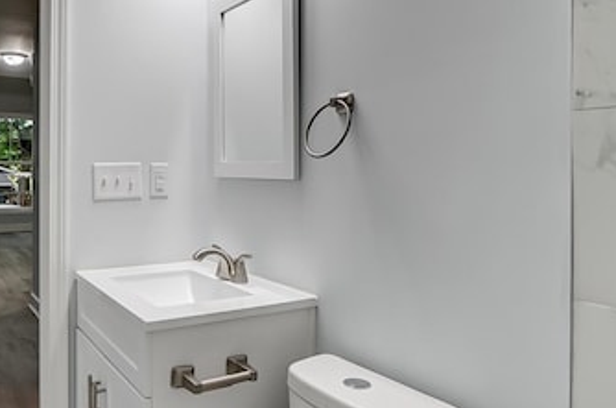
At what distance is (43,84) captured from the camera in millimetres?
1769

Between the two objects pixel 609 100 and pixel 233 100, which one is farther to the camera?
pixel 233 100

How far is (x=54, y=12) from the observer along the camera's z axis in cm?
171

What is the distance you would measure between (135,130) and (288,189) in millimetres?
636

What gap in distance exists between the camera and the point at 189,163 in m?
2.03

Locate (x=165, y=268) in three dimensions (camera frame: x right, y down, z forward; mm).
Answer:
(-489, 216, 1897)

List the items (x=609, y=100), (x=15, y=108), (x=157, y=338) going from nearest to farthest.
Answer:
(x=609, y=100) → (x=157, y=338) → (x=15, y=108)

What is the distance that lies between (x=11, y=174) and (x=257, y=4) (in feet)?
28.4

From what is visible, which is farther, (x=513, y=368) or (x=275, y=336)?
(x=275, y=336)

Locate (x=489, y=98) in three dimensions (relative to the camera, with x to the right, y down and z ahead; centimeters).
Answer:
(33, -20, 110)

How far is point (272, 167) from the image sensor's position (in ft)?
5.48

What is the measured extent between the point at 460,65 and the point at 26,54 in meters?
6.07

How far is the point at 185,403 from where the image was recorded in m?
1.35

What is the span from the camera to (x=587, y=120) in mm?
949

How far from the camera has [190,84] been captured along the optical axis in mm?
2014

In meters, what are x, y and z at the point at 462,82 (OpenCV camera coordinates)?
(0.29, -0.24, 1.15)

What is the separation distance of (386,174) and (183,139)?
95 centimetres

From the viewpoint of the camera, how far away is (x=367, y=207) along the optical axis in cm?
138

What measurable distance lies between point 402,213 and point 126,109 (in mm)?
1079

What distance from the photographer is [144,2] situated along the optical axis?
1890 millimetres

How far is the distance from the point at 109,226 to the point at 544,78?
4.62 ft

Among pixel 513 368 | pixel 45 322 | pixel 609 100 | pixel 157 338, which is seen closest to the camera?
pixel 609 100

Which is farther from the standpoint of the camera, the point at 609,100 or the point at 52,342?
the point at 52,342
